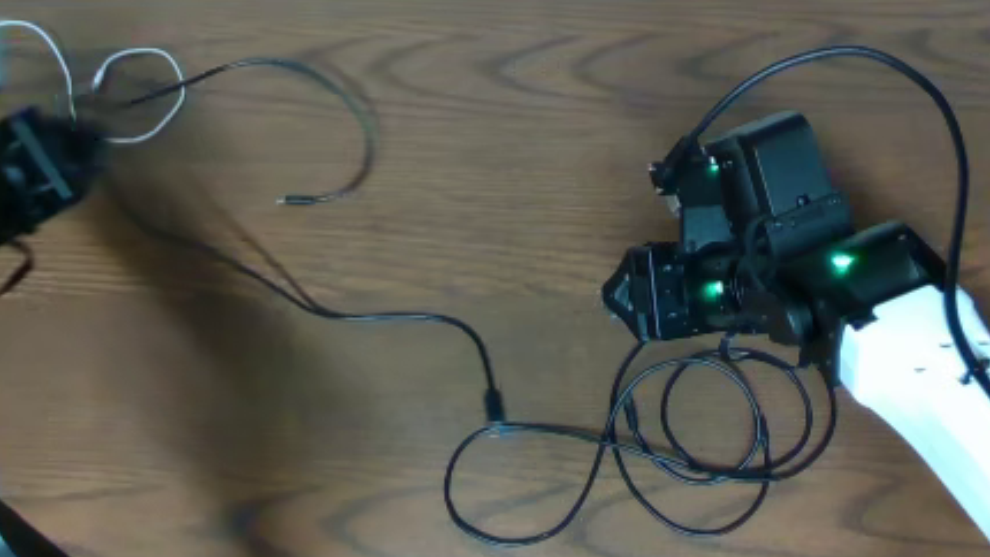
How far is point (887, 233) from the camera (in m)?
0.57
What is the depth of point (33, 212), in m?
0.70
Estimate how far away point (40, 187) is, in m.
0.69
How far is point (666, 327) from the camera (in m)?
0.71
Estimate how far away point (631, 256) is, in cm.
72.8
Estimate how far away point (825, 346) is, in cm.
56.4
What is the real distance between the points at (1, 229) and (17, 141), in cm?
5.7
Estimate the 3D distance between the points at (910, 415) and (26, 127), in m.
0.55
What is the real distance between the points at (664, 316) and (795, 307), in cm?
15.1
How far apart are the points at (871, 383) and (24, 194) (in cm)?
53.4
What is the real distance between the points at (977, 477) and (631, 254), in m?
0.30
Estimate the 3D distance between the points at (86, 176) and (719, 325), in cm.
44.9
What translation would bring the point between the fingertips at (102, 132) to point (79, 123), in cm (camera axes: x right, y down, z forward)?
-0.7, -0.1, -2.6
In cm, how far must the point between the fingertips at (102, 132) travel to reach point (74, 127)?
3.2
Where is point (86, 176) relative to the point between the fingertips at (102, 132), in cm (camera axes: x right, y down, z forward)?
0.4, 4.0, -4.1
